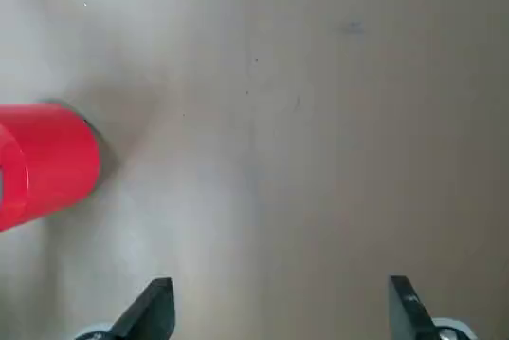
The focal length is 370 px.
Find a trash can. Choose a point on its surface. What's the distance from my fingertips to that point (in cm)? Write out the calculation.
Where the fingertips would meet: at (284, 280), depth: about 15.6 cm
Trash can: at (43, 165), depth: about 50.0 cm
Ahead = object depth - fingertip depth = 50.0 - 15.6 = 34.4 cm
Right of the fingertips: about -35.1 cm
Down from the fingertips: about -3.5 cm
Straight-line distance = sqrt(ahead^2 + right^2 + down^2) = sqrt(34.4^2 + (-35.1)^2 + (-3.5)^2) = 49.3 cm
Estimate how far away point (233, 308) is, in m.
0.666
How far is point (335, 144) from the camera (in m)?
0.617
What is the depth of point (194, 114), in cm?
62.1
